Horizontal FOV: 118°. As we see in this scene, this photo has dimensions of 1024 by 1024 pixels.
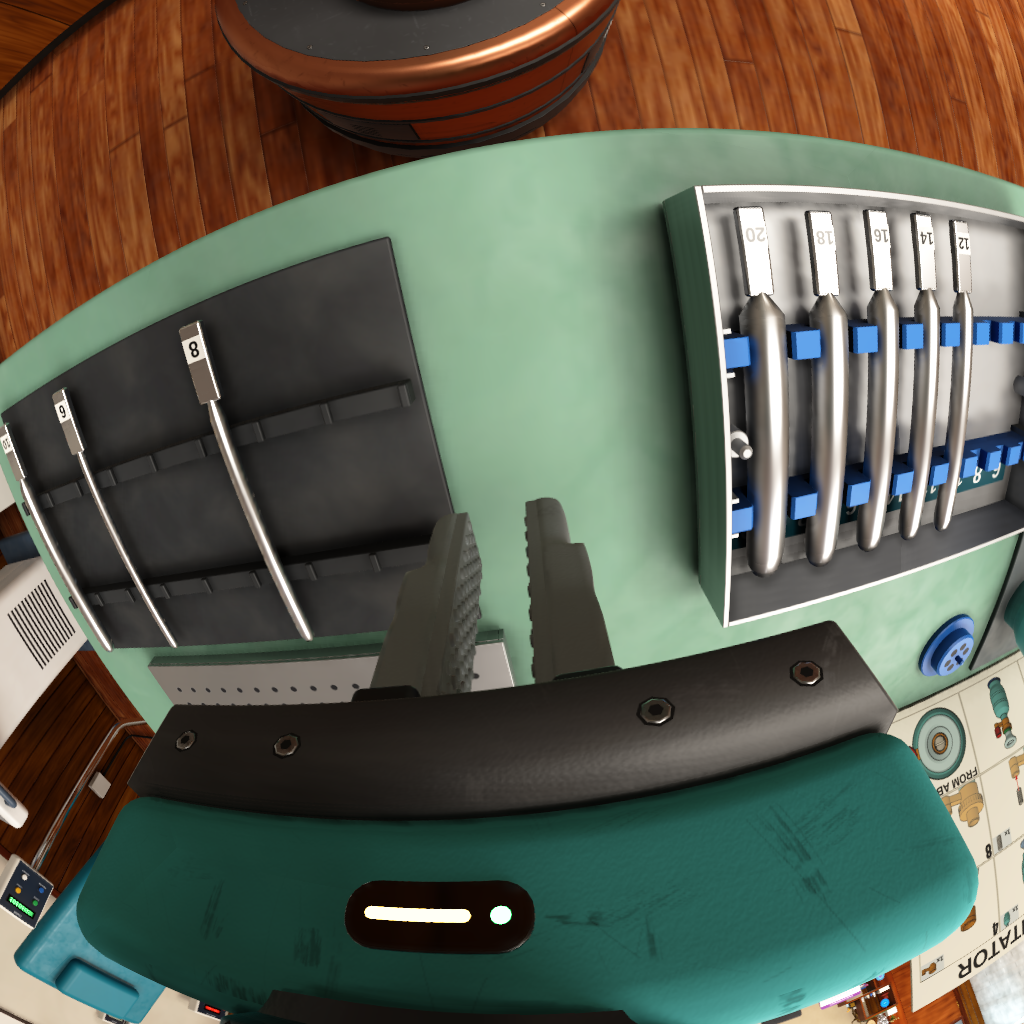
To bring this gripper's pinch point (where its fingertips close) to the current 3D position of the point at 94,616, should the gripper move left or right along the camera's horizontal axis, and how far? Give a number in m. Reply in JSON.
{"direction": "left", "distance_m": 0.287}

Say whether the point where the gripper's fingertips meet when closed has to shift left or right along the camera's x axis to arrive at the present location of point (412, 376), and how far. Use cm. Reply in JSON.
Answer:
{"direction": "left", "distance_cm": 4.0}

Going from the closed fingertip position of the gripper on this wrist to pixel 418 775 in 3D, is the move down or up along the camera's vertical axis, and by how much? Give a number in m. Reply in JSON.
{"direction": "down", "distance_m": 0.025}

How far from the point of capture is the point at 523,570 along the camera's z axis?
25.5 centimetres

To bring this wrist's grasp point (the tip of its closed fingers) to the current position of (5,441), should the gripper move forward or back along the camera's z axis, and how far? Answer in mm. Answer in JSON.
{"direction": "forward", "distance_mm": 41}

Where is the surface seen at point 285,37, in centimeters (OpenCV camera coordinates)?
(-28.3, -59.3, 37.0)

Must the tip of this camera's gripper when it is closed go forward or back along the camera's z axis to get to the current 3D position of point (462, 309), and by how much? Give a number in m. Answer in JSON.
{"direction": "forward", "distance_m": 0.045}

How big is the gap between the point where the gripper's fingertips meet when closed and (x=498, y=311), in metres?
0.10

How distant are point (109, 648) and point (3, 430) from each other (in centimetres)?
16.8

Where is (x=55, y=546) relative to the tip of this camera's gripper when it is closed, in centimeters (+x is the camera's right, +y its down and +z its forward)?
(-29.7, 1.6, 7.6)

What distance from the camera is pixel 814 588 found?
0.22 m

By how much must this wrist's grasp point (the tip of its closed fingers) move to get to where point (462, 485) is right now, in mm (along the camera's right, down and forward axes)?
(-21, -19, 82)

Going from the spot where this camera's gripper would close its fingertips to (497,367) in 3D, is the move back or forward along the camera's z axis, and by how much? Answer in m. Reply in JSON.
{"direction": "forward", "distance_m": 0.057}

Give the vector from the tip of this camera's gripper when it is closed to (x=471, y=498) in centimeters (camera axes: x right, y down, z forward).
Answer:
(-1.7, -1.3, 8.5)

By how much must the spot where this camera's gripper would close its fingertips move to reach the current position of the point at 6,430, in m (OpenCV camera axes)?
(-0.311, -0.057, 0.038)

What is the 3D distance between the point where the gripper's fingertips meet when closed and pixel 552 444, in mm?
85

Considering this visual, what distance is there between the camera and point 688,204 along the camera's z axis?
0.484 ft

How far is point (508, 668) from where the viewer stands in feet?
0.89
